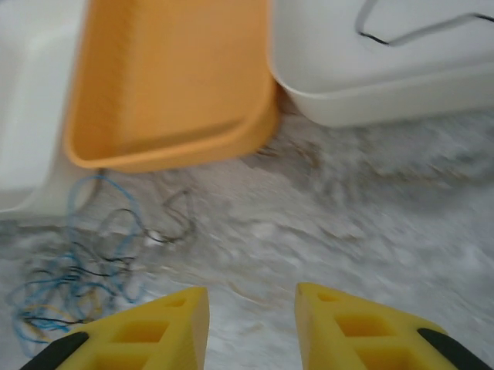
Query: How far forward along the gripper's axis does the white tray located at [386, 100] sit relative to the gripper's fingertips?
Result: 16.8 centimeters
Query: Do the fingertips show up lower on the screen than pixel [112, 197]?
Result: yes
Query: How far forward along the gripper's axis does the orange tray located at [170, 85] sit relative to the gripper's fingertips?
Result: 34.3 centimeters
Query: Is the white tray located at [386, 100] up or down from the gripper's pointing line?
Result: up
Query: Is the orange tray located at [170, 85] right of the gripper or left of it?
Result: left
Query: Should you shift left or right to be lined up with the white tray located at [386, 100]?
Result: right
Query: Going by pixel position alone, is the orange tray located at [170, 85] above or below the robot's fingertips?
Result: above
